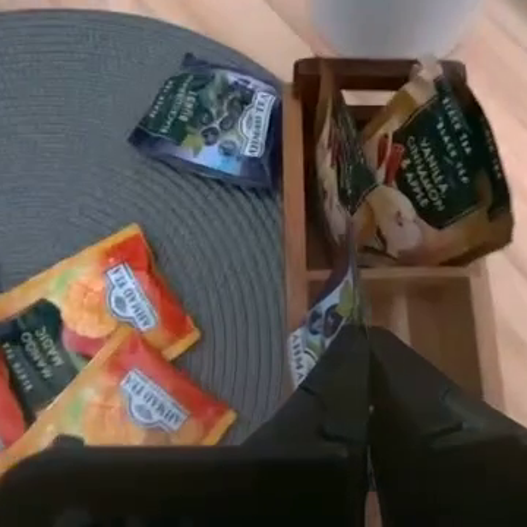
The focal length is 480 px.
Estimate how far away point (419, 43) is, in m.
0.239
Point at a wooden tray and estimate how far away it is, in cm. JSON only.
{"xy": [428, 300], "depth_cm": 20.4}
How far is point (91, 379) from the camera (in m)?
0.204
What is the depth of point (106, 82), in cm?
24.9
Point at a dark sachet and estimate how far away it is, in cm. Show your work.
Pixel: (210, 129)
Edges: (197, 173), (231, 67)
Apparent size = sqrt((231 - 197)^2 + (173 - 67)^2) = 111 px
Actual size ≈ 5.8 cm
Distance = focal length * actual size / apparent size = 480 * 5.8 / 111 = 25.1 cm
